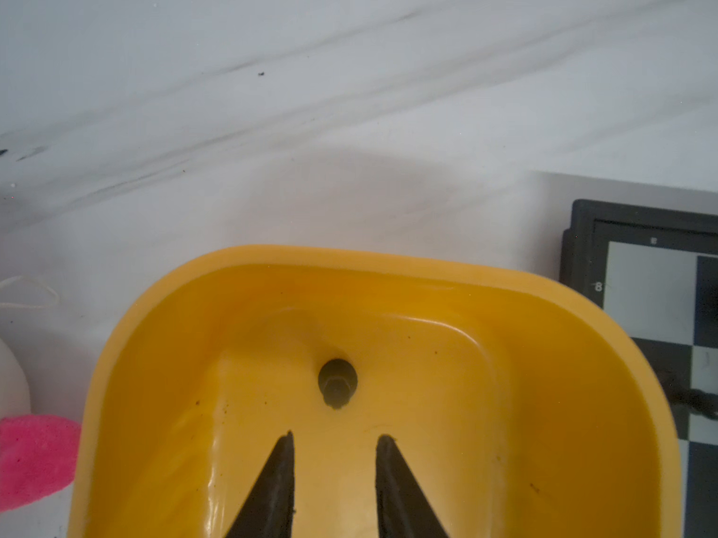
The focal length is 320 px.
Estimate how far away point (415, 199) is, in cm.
15.7
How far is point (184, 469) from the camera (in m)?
0.13
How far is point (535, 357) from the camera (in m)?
0.12
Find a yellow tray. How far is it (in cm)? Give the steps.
Location: (377, 260)
Opposite edges: (86, 405), (667, 405)
Size in the image = 667 − 86 = 581 px
Actual size ≈ 15.9 cm
Depth = focal length × actual size / size in the image = 320 × 15.9 / 581 = 8.8 cm
